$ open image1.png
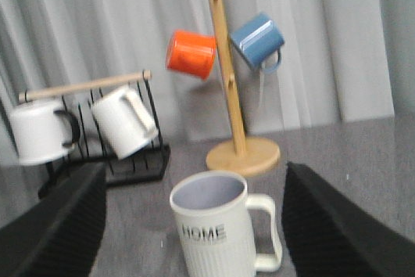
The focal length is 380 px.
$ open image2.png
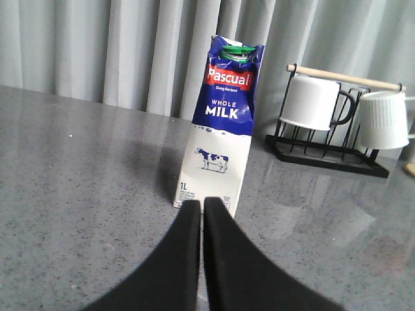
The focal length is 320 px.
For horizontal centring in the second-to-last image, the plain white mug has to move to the right.
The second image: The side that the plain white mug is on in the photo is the right.
